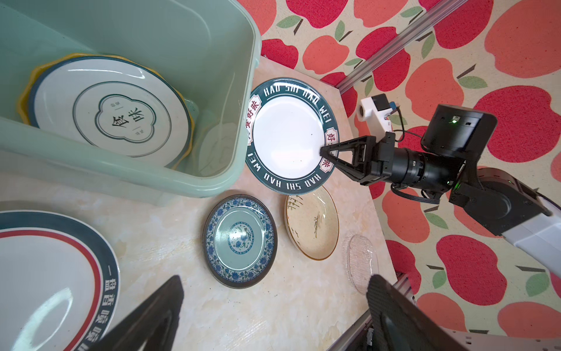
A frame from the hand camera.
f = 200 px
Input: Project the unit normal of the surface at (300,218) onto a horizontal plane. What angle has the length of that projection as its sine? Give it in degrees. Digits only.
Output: 2
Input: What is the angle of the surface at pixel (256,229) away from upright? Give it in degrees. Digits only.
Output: 85
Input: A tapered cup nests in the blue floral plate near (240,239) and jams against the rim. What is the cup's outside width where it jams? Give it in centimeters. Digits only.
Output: 13.5
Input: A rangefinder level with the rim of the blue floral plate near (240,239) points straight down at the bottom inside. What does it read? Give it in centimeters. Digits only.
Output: 1.2
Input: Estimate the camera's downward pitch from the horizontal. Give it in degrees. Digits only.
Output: 47
